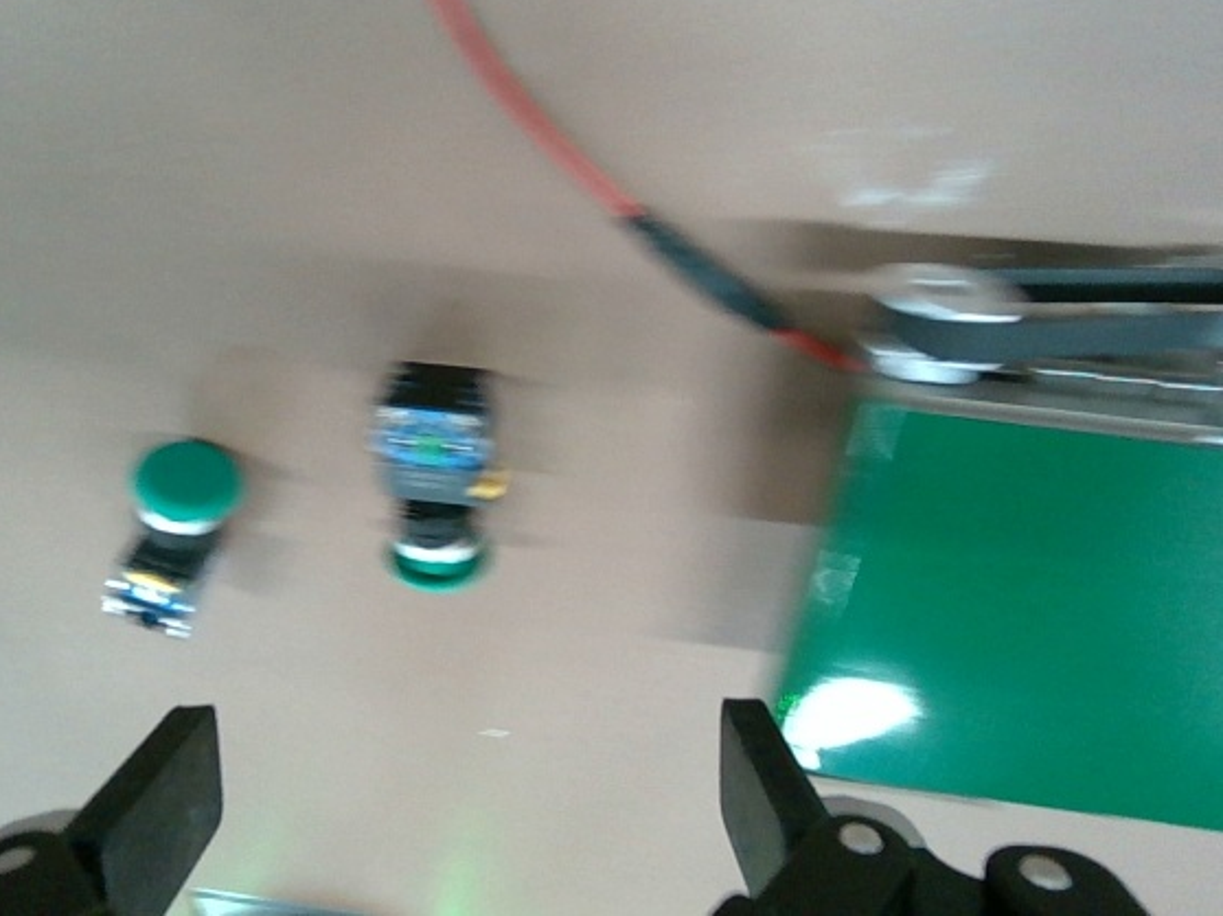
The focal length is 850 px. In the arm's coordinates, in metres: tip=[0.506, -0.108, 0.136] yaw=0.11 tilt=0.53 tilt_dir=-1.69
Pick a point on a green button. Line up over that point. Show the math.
Green button: at (187, 483)
Where the gripper would land: (552, 336)
Error right in the image ≈ -0.133 m
Error up in the image ≈ -0.055 m
Image right, in the arm's axes = (cos(yaw), sin(yaw)) = (cos(0.11), sin(0.11)) = (0.994, 0.110)
Image up, in the arm's axes = (-sin(yaw), cos(yaw)) = (-0.110, 0.994)
Move = error right * image right + error up * image up = -0.133 * (0.994, 0.110) + (-0.055) * (-0.110, 0.994) = (-0.126, -0.069) m
New position = tip + move = (0.506, -0.108) + (-0.126, -0.069) = (0.380, -0.177) m
Distance to move = sqrt((-0.126)^2 + (-0.069)^2) = 0.144 m
Lined up to begin with (within 0.02 m)? 0.144 >= 0.02, so no
